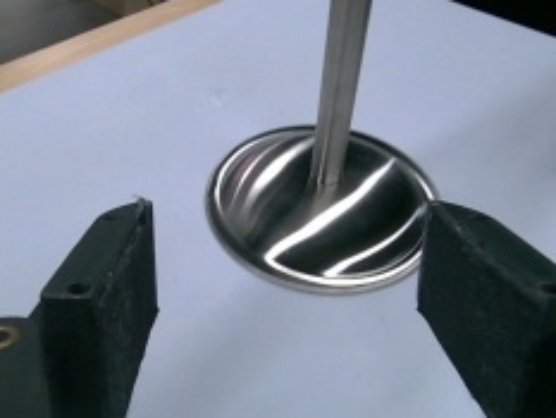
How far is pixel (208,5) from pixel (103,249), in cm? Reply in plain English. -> Straight-line distance, pixel (208,5) to pixel (103,249): 51.7 cm.
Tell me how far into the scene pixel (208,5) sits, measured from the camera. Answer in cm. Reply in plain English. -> Pixel (208,5) is at a depth of 54.4 cm.
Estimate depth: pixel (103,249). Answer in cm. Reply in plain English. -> The range from the camera to pixel (103,249) is 8.0 cm.
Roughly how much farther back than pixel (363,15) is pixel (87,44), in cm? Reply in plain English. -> The range offset of pixel (87,44) beyond pixel (363,15) is 21.8 cm.
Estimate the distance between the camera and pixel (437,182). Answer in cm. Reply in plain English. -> Seen from the camera, pixel (437,182) lies at a depth of 34.8 cm.
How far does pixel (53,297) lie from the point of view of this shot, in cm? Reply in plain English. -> Seen from the camera, pixel (53,297) lies at a depth of 6.7 cm.
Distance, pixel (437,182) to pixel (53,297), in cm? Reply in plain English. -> The real-world distance between pixel (437,182) and pixel (53,297) is approximately 31.2 cm.
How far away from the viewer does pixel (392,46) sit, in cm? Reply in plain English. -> The camera's distance to pixel (392,46) comes out to 47.3 cm.
